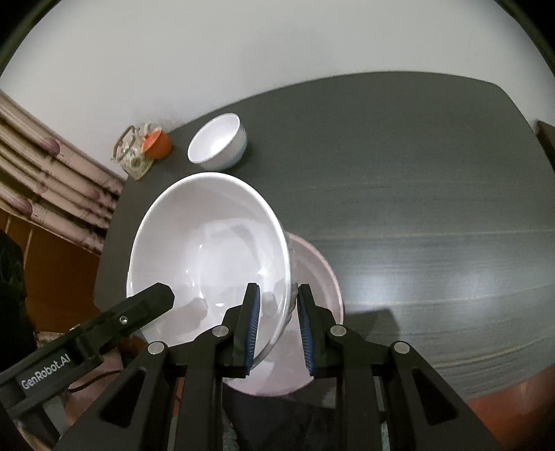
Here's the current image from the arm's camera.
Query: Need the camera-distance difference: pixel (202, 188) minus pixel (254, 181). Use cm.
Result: -21.3
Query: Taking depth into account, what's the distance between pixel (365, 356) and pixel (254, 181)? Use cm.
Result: 32.5
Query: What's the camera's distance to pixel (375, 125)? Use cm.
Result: 29.8
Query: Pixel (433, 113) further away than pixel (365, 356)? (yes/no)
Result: Yes
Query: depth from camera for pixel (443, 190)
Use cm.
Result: 22.0
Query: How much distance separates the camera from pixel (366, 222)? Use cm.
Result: 25.0
